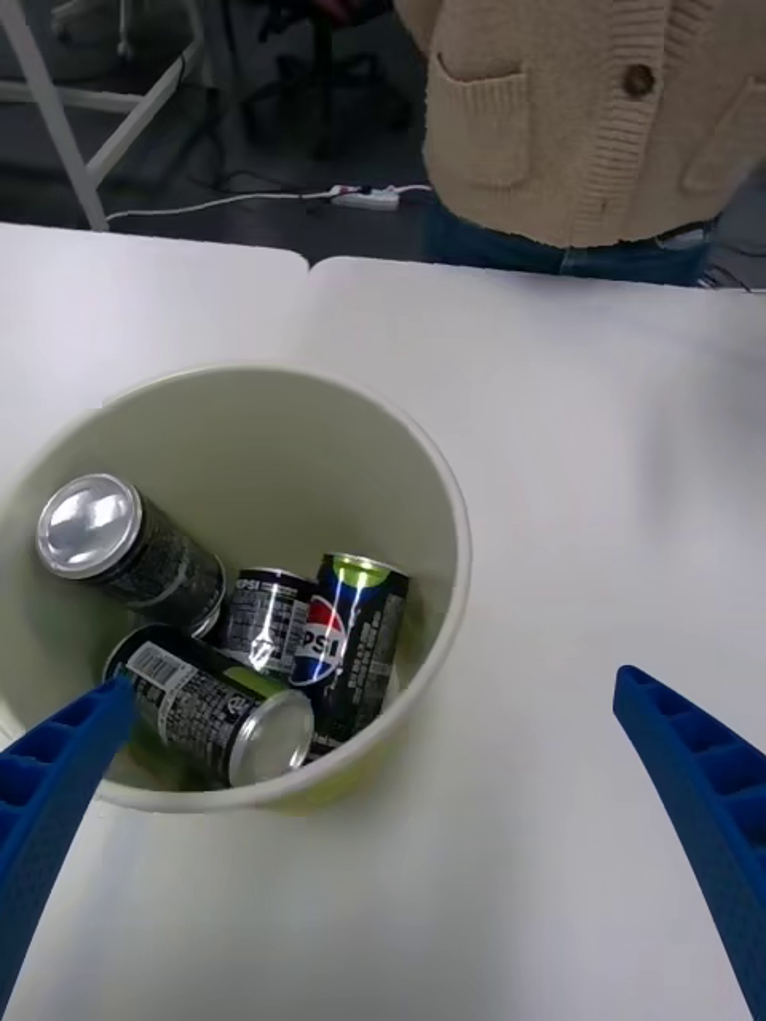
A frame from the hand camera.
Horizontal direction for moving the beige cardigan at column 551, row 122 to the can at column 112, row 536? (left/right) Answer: left
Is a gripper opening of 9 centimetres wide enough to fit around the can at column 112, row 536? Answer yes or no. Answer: yes
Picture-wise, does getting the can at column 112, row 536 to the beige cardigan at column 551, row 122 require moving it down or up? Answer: up
